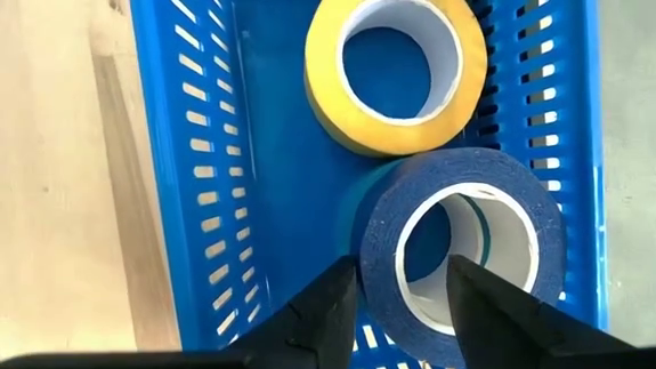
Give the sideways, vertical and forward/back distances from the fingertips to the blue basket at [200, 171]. left by 0.055 meters; up by 0.031 meters; back by 0.004 meters
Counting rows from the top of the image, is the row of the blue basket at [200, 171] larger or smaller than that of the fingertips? smaller
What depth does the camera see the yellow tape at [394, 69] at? 0.145 meters
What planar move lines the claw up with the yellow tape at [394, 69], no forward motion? left by 0.002 meters; up by 0.055 meters
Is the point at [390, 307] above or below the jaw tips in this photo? below
